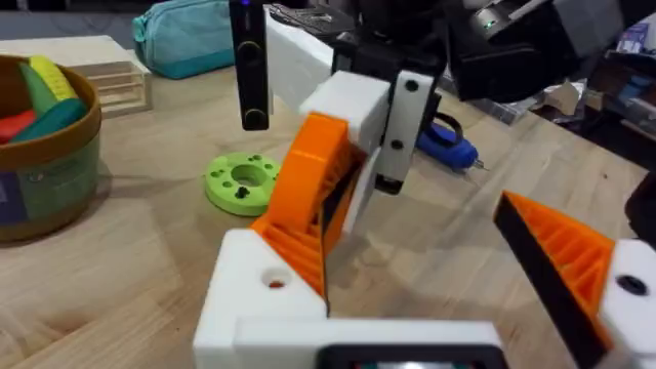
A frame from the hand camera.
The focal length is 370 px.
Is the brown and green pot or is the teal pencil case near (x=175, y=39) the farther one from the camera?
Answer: The teal pencil case.
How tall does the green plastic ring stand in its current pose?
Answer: 2.2 centimeters.
